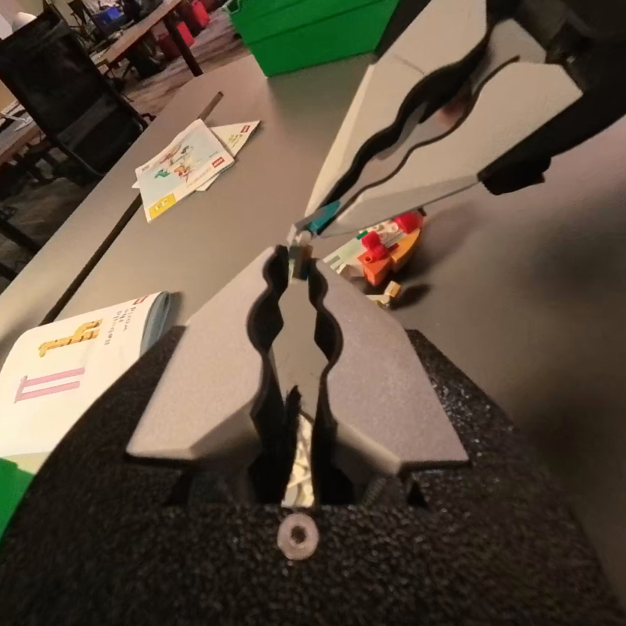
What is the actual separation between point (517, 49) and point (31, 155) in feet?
7.45

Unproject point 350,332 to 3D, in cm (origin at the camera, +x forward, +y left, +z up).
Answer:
(9.5, -0.9, -0.5)

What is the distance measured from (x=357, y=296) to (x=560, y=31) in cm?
11.9

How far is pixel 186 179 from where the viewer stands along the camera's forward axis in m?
0.42

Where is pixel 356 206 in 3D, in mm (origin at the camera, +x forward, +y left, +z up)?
(140, -17, 44)

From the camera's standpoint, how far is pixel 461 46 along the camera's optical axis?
12.5 centimetres

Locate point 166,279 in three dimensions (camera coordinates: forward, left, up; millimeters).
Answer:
(317, 140, 33)

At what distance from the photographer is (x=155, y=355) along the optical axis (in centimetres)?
8.4

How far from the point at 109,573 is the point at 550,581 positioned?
0.200 feet

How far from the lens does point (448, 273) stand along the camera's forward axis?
210 millimetres

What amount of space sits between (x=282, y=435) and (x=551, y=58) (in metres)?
0.20

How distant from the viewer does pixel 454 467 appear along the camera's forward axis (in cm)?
6.6

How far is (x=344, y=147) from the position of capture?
0.14m

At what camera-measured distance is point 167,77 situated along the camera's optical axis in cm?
414.3

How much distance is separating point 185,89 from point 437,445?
821mm

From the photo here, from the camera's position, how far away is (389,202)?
5.45 inches

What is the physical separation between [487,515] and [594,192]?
0.22 m

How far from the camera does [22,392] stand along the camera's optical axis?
0.29 meters
